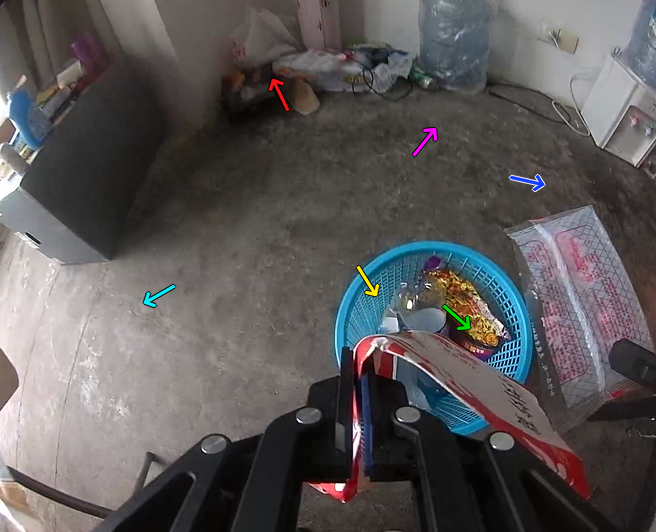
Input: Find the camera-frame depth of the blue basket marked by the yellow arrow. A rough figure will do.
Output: 398 millimetres
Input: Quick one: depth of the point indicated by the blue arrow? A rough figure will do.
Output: 668 millimetres
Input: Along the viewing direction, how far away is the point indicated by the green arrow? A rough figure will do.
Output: 405 millimetres
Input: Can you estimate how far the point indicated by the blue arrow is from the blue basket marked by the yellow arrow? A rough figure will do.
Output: 660 millimetres
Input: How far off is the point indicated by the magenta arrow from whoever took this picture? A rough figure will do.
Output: 789 millimetres
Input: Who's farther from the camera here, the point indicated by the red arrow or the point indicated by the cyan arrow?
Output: the point indicated by the red arrow
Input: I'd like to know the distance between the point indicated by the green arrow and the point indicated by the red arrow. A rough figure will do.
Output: 885 millimetres
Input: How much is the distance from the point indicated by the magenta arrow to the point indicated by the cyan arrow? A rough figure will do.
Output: 920 millimetres
